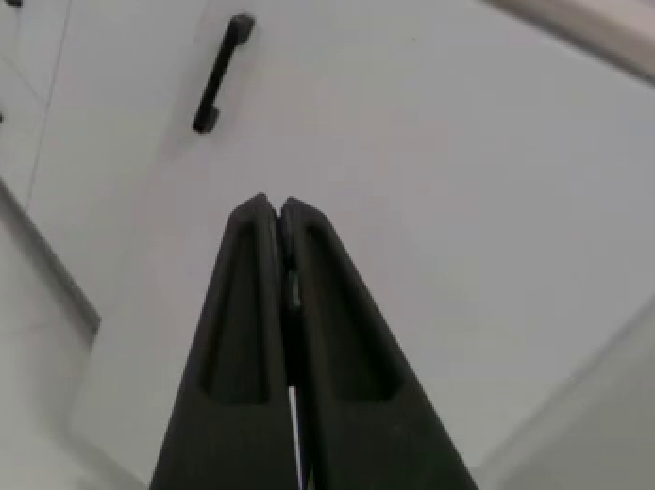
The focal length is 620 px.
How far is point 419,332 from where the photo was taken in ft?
1.882

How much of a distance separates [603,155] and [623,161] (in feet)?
0.045

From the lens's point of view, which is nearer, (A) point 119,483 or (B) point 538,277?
(B) point 538,277

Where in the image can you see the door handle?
(221, 72)

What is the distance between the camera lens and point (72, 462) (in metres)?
0.799

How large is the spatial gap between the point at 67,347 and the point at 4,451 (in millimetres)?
201

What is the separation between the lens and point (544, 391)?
1.684 ft

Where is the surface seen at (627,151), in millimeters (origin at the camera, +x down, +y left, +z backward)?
(-64, -203, -452)

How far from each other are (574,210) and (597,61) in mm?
107

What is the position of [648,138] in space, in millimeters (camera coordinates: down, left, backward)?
(-72, -214, -445)

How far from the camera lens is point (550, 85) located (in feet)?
1.546

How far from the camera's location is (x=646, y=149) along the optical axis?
446mm

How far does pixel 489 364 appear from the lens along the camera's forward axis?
0.536 m

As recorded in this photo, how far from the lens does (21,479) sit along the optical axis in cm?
75.4

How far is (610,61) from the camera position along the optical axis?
470mm

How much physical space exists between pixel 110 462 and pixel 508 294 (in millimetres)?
602
